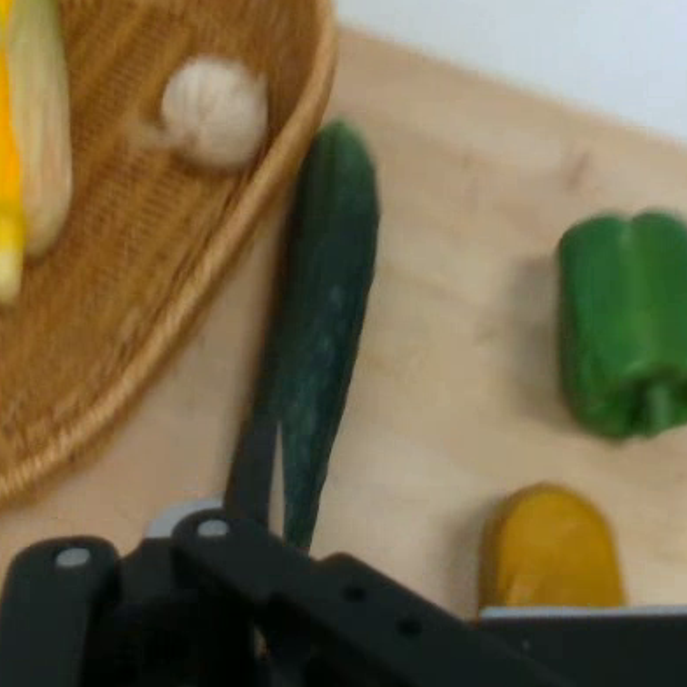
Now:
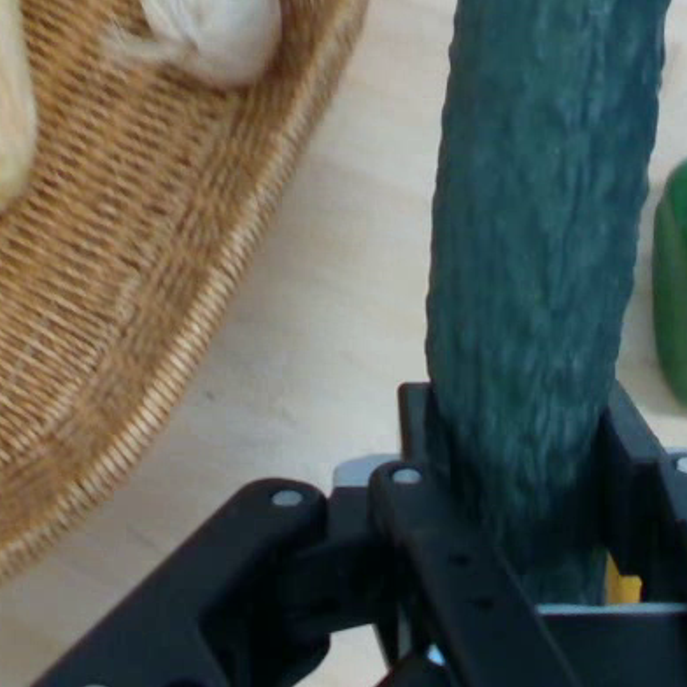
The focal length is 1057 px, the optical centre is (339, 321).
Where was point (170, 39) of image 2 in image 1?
[180, 133]
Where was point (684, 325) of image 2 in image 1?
[565, 353]
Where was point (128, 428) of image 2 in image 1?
[110, 391]
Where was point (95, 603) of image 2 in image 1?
hidden
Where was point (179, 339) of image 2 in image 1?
[156, 327]
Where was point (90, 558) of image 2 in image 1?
[78, 529]
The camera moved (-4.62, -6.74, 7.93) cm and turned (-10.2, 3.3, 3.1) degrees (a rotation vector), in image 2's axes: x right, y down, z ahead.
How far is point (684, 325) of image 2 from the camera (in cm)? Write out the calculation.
Match in image 1: (565, 353)
Lens distortion: small
Without the rotation = (565, 353) rotated by (10.2, -3.3, -3.1) degrees = (500, 154)
Disparity in x = 500 - 684 = -184 px
Pixels from centre = 500 - 339 = 161 px
Depth = (focal length · move right - pixels from centre · move ahead) / disparity = (1057 · (-4.62) - 161 · 7.93) / (-184) = (-4883.34 - 1276.73) / (-184) = -6160.07 / (-184) = 33.5 cm
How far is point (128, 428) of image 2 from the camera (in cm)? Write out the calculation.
Match in image 1: (110, 391)
Lens distortion: small
Without the rotation = (110, 391) rotated by (10.2, -3.3, -3.1) degrees = (44, 216)
Disparity in y = 216 - 428 = -212 px
Pixels from centre = 216 - 321 = -105 px
Depth = (focal length · move down - pixels from centre · move ahead) / disparity = (1057 · (-6.74) - (-105) · 7.93) / (-212) = (-7124.18 - (-832.65)) / (-212) = -6291.53 / (-212) = 29.7 cm
